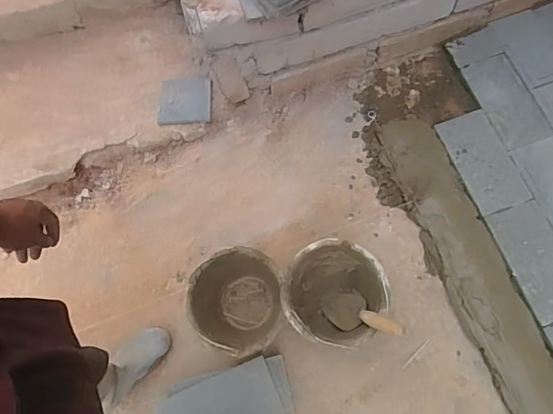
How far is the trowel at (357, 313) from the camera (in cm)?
107.6
